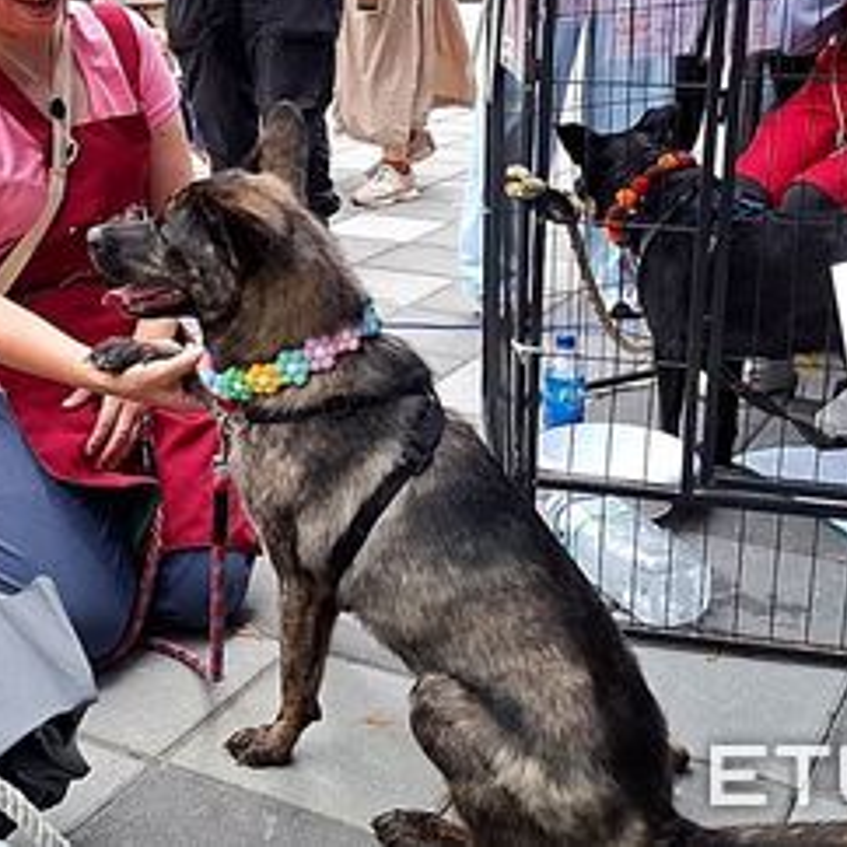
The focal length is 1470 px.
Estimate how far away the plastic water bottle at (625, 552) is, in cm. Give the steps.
Edge pixels: (538, 496), (706, 614)
Physical size: about 43.5 cm
Size in the image = sqrt((706 - 538)^2 + (614 - 496)^2) = 205 px
Depth = focal length * physical size / size in the image = 1470 * 43.5 / 205 = 311.9 cm
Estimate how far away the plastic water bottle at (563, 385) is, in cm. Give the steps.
Edge pixels: (564, 332), (563, 426)
Physical size: about 22.8 cm
Size in the image = sqrt((564 - 563)^2 + (426 - 332)^2) = 94 px
Depth = focal length * physical size / size in the image = 1470 * 22.8 / 94 = 356.6 cm
